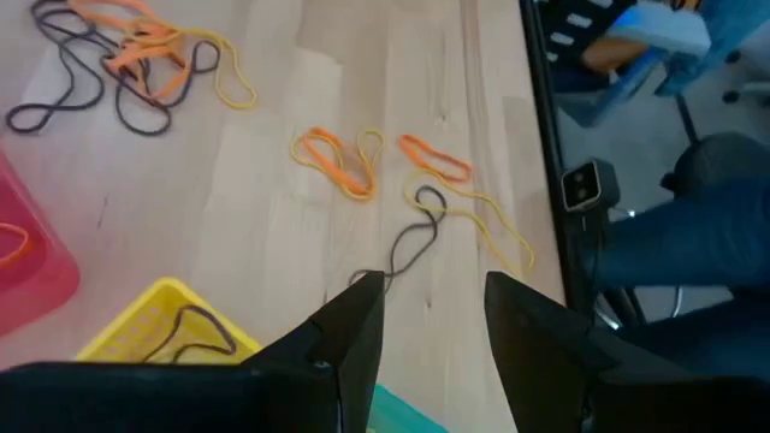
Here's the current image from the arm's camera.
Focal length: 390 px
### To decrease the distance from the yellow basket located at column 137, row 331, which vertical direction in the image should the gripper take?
down

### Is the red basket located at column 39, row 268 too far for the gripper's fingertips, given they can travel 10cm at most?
yep

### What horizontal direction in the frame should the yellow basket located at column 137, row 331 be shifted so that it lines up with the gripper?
right

